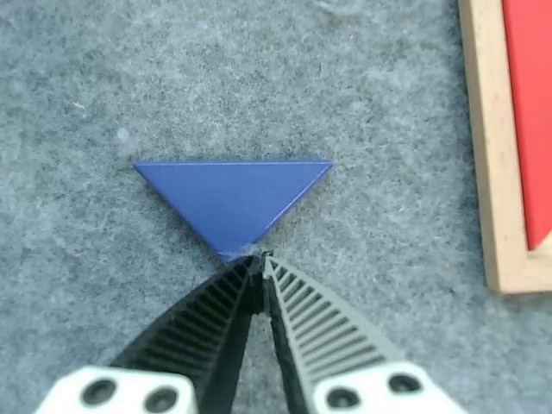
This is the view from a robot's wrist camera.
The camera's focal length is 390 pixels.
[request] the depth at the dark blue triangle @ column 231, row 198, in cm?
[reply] 12.1
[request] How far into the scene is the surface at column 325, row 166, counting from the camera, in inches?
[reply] 4.8
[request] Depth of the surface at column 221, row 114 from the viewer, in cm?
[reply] 12.9
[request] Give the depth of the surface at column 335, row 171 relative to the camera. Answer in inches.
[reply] 5.0
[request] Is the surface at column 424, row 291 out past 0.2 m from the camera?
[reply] no
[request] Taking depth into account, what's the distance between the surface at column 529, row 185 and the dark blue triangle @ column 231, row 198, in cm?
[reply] 8.8
